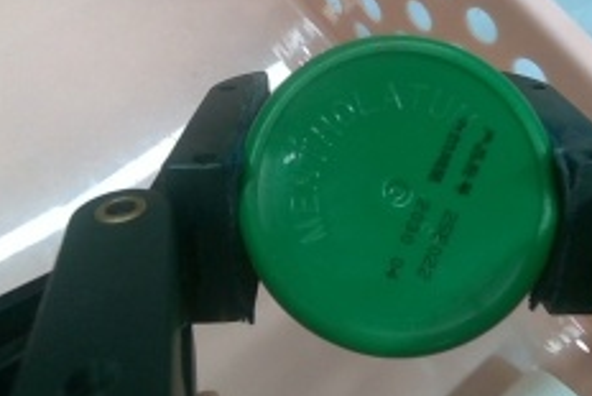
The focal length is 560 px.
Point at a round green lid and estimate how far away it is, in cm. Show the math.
Position in the image: (399, 195)
Endpoints: (398, 37), (398, 353)
Size in the image = 353 - 37 = 316 px
True size ≈ 4.4 cm
Depth = focal length · true size / size in the image = 560 · 4.4 / 316 = 7.8 cm
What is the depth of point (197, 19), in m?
0.189
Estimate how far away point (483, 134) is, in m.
0.079
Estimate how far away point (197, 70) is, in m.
0.184
